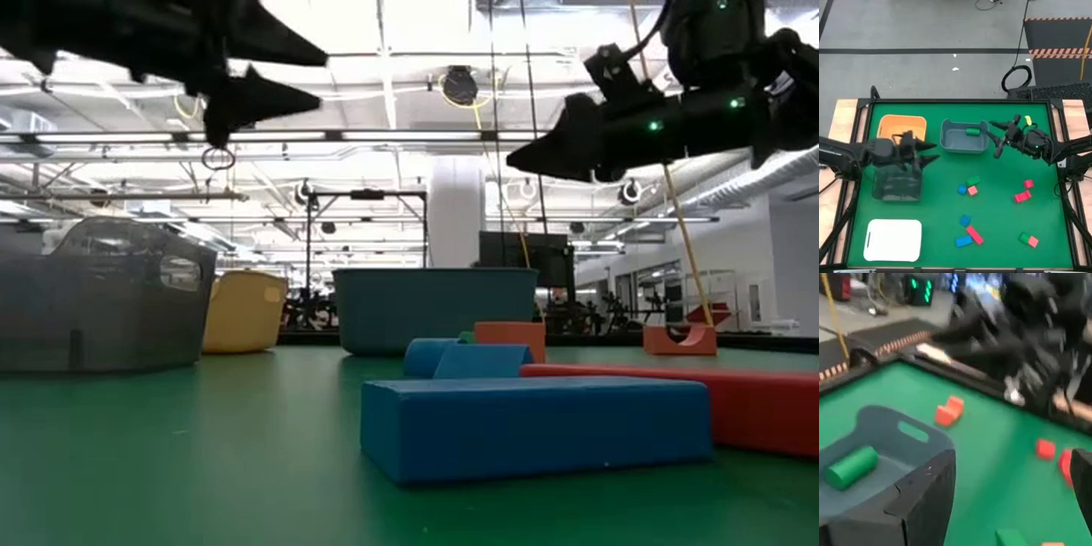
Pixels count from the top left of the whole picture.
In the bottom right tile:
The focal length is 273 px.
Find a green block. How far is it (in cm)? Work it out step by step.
Location: (850, 465)
Edge pixels: (845, 457), (858, 479)
Size in pixels = √((858 - 845)² + (479 - 457)²) = 26 px
True size ≈ 3.3 cm
Distance = focal length × true size / size in pixels = 273 × 3.3 / 26 = 34.6 cm
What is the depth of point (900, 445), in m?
0.390
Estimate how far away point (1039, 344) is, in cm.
32.0
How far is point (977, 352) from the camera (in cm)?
32.4
